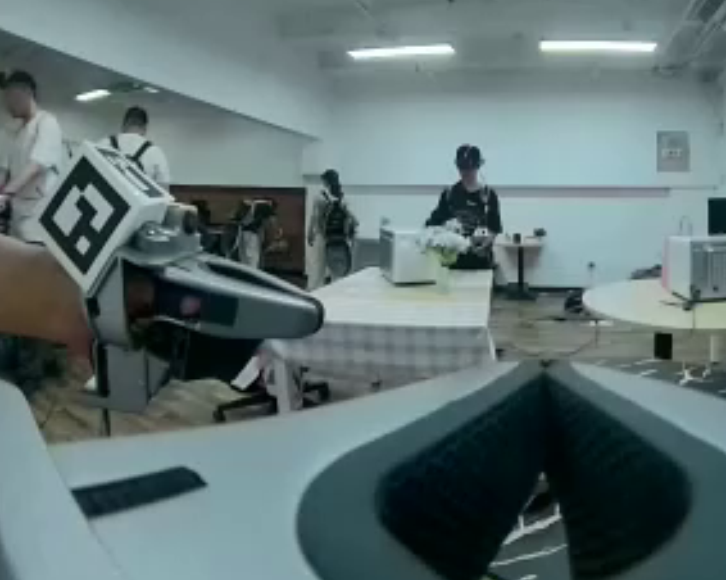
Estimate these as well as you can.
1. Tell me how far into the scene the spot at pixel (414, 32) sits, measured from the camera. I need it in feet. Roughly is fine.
13 ft
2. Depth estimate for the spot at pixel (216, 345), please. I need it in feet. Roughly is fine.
1 ft
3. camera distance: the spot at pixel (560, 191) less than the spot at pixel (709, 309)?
nope
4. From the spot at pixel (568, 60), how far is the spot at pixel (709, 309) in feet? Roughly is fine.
14 ft
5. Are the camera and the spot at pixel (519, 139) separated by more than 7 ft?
yep
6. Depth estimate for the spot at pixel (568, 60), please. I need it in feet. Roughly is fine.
12 ft
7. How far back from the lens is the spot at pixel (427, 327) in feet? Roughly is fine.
4 ft
